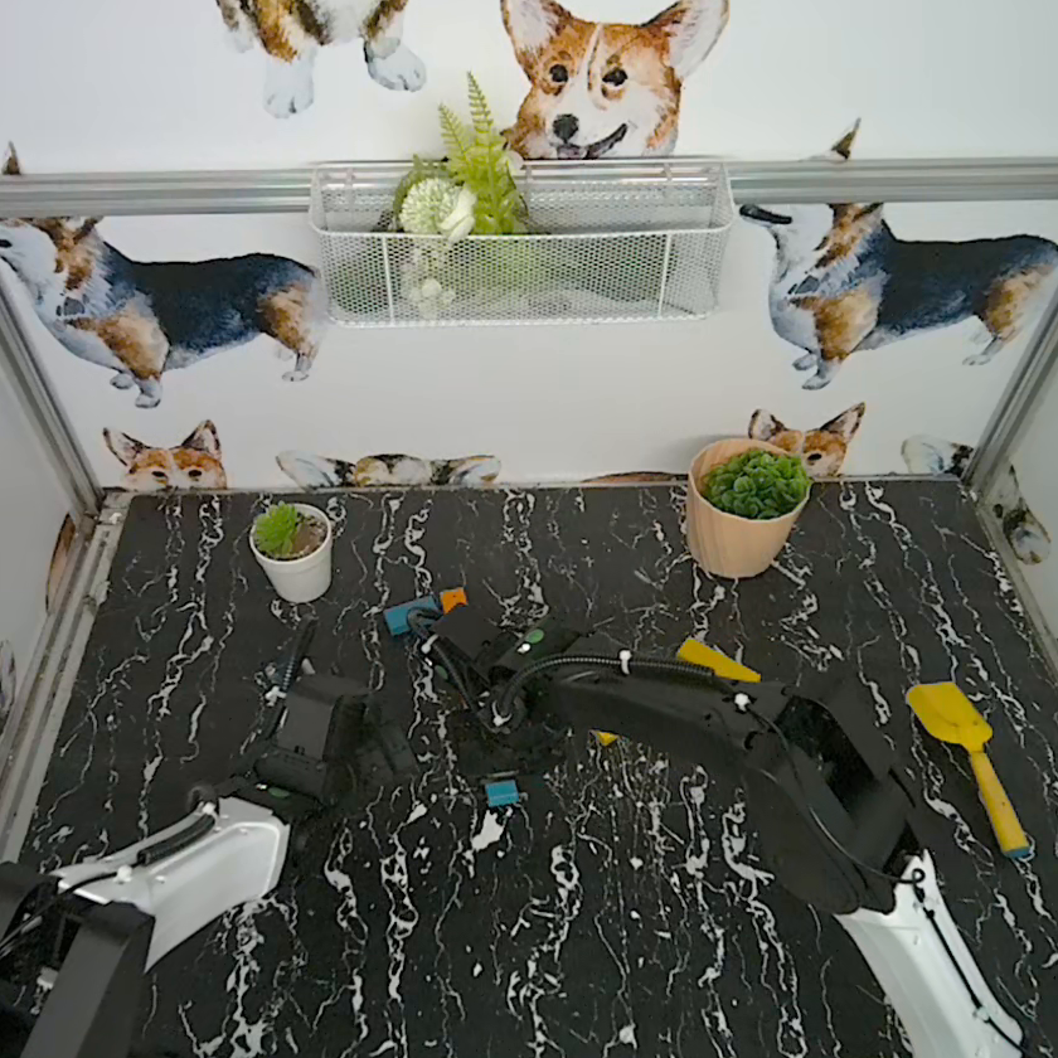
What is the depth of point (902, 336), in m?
1.119
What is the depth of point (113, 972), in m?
0.445
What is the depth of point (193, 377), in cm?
113.2
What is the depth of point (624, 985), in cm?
84.4
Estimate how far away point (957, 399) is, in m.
1.194
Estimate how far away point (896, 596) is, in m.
1.126
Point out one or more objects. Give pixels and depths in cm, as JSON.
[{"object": "terracotta plant pot", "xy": [746, 499], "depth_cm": 107.6}, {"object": "yellow toy shovel", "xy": [944, 708], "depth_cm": 100.5}, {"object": "small white plant pot", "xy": [291, 543], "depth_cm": 106.7}]
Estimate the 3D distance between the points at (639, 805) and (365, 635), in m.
0.367
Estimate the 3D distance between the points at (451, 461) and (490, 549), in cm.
15.2
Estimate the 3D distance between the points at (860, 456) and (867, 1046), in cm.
74.0
